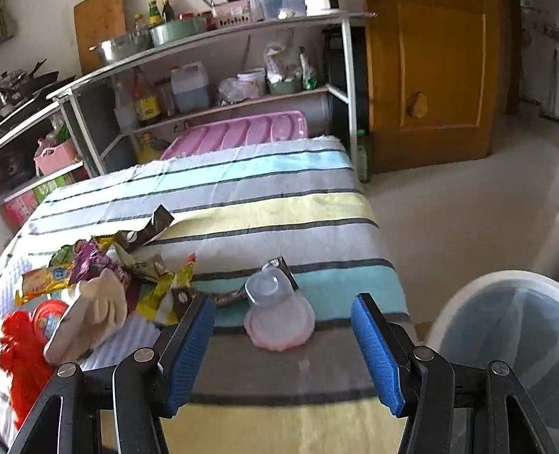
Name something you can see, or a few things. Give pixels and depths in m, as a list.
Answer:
- pale tiled floor (487, 197): 1.001 m

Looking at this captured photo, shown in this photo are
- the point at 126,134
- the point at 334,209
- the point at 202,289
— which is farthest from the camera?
the point at 126,134

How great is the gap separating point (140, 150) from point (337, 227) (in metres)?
1.28

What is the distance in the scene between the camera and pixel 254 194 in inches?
12.13

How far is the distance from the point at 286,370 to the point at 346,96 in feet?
3.35

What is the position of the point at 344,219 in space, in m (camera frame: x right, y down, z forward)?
(0.060, -0.007, 0.254)

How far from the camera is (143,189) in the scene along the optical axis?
0.37 meters

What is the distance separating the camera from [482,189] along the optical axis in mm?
1051

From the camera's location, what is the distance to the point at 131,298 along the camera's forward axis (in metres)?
0.19

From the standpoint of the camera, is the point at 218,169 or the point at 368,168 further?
the point at 368,168

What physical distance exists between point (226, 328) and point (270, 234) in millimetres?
98

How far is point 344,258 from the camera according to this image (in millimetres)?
217

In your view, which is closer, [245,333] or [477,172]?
[245,333]

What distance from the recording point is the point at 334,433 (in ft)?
0.39

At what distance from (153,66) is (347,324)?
131.2 cm

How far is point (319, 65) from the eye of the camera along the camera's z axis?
1140 mm

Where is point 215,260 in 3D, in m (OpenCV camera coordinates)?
(-0.056, 0.029, 0.238)

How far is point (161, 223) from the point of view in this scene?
27.8 cm
